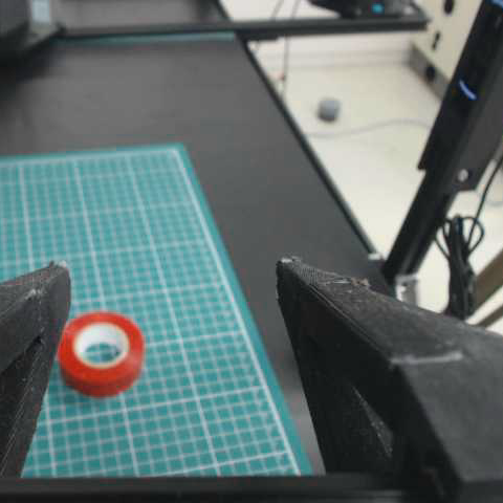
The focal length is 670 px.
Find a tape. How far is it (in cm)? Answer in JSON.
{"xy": [91, 377], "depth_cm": 44.1}
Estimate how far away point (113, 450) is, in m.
0.43
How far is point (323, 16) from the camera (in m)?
0.93
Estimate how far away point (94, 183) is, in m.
0.62
